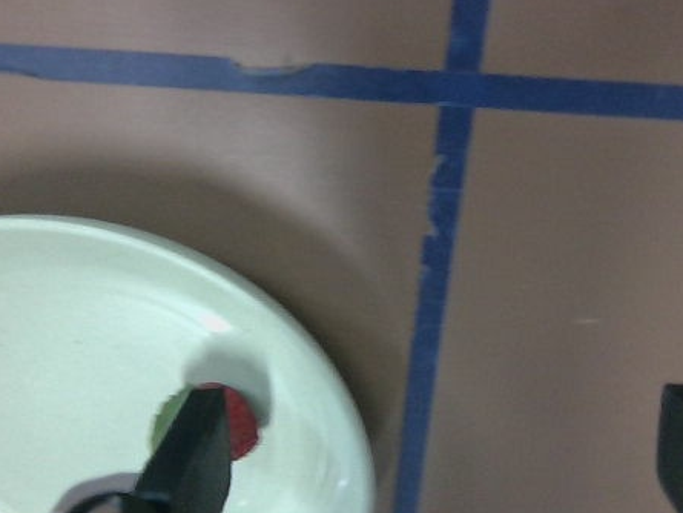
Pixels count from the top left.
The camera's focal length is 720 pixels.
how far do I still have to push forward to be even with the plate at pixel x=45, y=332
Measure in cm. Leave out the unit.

7.7

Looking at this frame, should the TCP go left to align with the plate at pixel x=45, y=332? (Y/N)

Y.

